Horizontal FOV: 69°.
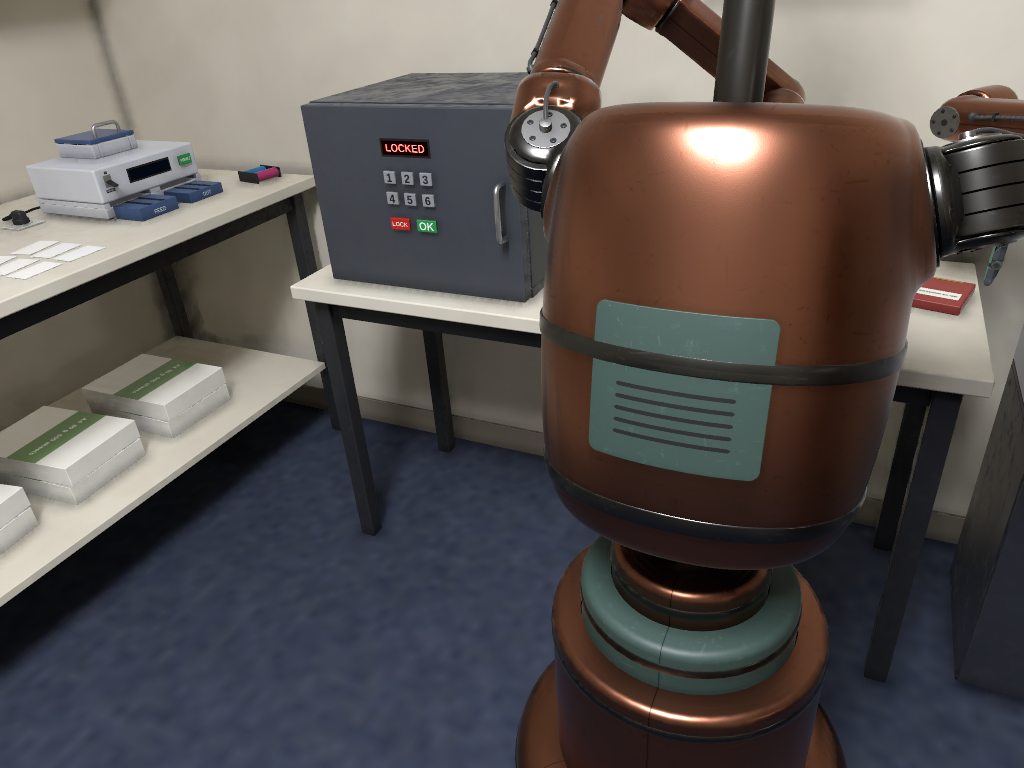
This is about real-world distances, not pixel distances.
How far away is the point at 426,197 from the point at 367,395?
111.7 centimetres

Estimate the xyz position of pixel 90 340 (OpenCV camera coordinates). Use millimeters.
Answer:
(-1291, -133, 2290)

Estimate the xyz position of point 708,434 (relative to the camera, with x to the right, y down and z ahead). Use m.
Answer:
(0.192, 0.049, 0.730)

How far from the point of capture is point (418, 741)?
4.644 feet

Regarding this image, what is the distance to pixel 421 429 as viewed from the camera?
7.761ft

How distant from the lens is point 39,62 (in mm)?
2023

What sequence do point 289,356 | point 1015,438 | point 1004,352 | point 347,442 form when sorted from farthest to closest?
point 289,356, point 347,442, point 1004,352, point 1015,438

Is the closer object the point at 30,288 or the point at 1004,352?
the point at 30,288

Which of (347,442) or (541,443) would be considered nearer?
(347,442)

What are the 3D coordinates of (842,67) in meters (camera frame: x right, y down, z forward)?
(0.630, -0.604, 1.426)

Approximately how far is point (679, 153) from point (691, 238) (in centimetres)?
7.9

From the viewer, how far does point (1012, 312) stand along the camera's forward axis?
1500mm

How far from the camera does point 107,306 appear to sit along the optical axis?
7.623 ft

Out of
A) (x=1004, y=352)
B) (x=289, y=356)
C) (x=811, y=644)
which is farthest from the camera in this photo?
(x=289, y=356)

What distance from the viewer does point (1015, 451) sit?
129.3 cm

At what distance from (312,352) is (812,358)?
6.433 ft

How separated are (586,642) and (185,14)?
1941 mm

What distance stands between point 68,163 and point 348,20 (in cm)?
75.4

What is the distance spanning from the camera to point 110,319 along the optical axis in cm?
234.0

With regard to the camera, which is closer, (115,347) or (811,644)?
(811,644)

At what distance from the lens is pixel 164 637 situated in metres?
1.682

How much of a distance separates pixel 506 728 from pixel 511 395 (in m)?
0.958

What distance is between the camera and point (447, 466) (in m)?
2.189
